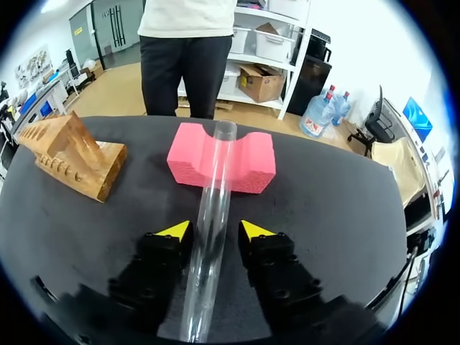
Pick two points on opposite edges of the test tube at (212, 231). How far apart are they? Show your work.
Real span ≈ 2.1 cm
Edges: (195, 230), (225, 233)
Span in the image = √((225 - 195)² + (233 - 230)²) = 30 px
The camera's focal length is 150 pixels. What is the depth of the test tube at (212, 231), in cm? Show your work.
Distance from the camera = focal length × real span / span in the image = 150 × 2.1 / 30 = 10.5 cm
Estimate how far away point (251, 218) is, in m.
0.124
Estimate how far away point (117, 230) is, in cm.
10.6
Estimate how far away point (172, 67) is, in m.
0.455
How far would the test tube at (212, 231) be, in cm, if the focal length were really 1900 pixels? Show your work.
Distance from the camera = focal length × real span / span in the image = 1900 × 2.1 / 30 = 133.0 cm
